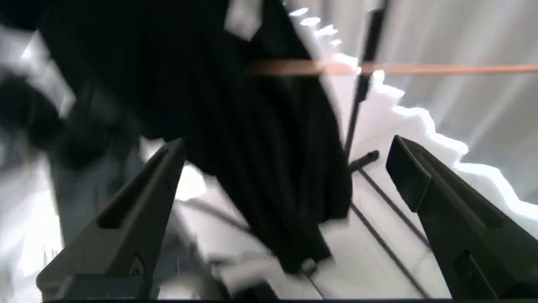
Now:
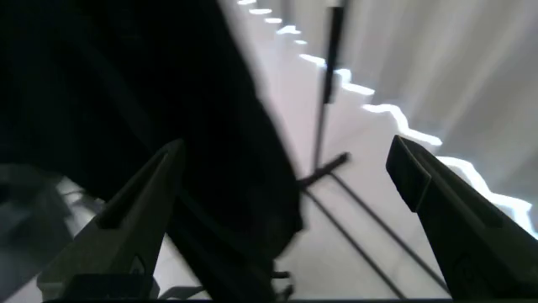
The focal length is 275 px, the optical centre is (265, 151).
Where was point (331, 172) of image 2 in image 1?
[361, 169]
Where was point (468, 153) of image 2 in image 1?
[500, 159]
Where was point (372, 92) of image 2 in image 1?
[402, 94]
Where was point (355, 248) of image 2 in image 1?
[377, 241]
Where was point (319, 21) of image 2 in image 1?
[357, 22]
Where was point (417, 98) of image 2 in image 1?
[450, 102]
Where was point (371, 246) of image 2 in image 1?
[392, 240]
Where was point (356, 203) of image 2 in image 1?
[380, 199]
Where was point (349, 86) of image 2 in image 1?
[381, 87]
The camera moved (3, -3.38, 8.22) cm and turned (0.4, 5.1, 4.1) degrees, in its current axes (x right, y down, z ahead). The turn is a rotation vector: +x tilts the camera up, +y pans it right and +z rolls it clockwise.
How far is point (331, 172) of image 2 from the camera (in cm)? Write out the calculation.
Match in image 1: (361, 169)
Lens distortion: small
Without the rotation = (361, 169) rotated by (-0.4, -5.1, -4.1) degrees = (335, 165)
Parallax in y = 165 - 172 = -7 px, too small to triangulate
Depth by eye ≈ 124.7 cm
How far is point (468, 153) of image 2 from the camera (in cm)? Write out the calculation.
Match in image 1: (500, 159)
Lens distortion: too large to triangulate
Depth by eye ≈ 119.2 cm
